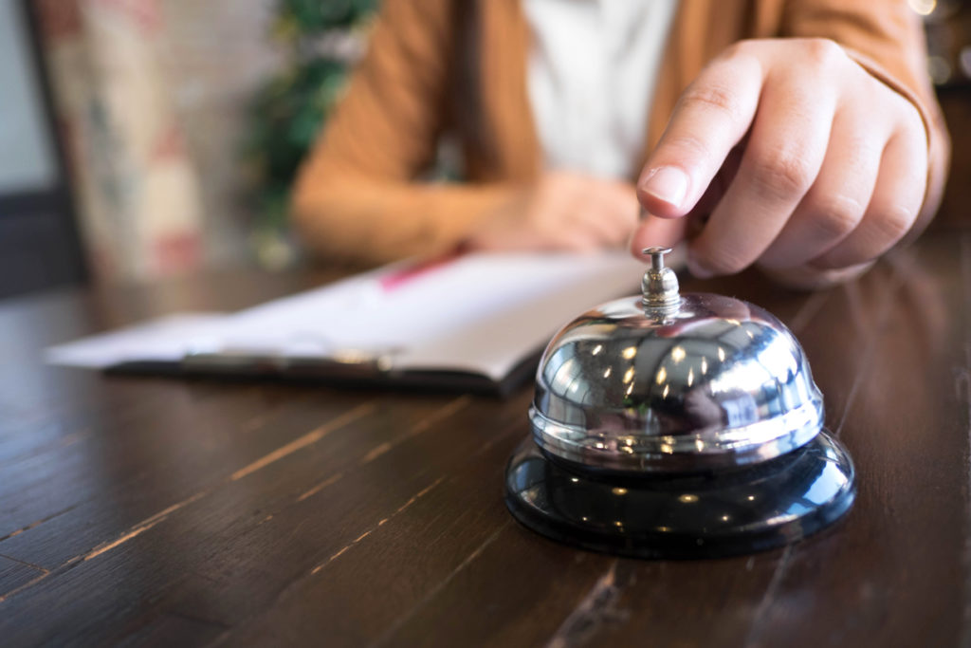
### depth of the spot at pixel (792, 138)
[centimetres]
About 36.3 centimetres.

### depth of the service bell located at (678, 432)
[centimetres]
About 28.8 centimetres.

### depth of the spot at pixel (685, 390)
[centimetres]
About 29.0 centimetres.

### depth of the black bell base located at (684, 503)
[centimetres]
About 28.6 centimetres.

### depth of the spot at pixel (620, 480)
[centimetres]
About 29.6 centimetres.

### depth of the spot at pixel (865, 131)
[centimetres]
About 37.8 centimetres.

